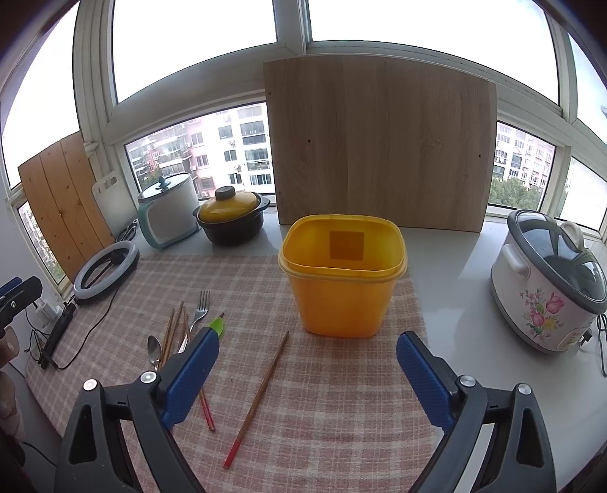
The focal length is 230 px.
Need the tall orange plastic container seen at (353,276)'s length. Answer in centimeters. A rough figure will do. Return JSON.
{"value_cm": 17}
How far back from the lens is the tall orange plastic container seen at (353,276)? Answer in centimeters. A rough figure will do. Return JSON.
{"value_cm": 23}
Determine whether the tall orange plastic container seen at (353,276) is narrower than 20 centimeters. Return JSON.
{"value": true}
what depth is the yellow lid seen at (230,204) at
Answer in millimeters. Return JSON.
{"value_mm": 497}
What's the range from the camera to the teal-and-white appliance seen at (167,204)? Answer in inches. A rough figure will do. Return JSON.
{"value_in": 20}
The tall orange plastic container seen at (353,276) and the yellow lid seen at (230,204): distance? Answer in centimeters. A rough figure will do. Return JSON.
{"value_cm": 37}
